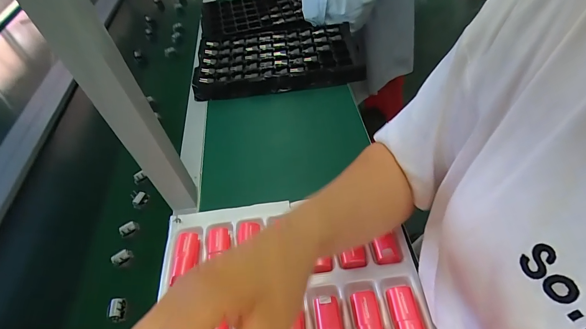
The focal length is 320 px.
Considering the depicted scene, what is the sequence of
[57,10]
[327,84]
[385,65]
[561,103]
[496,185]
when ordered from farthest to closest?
[385,65], [327,84], [57,10], [496,185], [561,103]

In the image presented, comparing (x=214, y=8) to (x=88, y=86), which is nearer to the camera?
(x=88, y=86)

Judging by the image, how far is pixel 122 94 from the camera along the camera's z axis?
1.101 ft

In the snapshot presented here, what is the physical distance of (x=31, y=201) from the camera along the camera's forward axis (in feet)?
2.519

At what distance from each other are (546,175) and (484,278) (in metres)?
0.080

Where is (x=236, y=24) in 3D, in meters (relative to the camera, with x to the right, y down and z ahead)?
(-0.147, -0.367, 0.829)

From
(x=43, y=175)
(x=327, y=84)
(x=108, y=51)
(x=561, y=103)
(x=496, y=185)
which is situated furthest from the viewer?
(x=43, y=175)

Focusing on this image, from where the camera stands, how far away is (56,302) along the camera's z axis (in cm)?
77.9

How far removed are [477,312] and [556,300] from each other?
53mm

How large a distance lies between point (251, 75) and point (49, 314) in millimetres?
749

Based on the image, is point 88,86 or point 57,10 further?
point 88,86

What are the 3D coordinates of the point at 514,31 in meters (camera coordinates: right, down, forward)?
(0.150, -0.089, 0.214)

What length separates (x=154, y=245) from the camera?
0.770m

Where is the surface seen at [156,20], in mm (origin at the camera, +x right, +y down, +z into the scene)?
(-425, -449, 990)

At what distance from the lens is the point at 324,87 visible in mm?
644

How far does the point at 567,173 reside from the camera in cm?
18.4

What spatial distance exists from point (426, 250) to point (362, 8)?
2.017 feet

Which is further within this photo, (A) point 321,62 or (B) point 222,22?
(B) point 222,22

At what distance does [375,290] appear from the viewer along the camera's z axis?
37.9 cm

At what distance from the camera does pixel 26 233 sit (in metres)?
0.769

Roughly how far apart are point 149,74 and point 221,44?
0.217m

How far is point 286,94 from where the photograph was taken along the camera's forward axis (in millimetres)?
654

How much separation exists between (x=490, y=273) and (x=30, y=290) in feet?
3.160
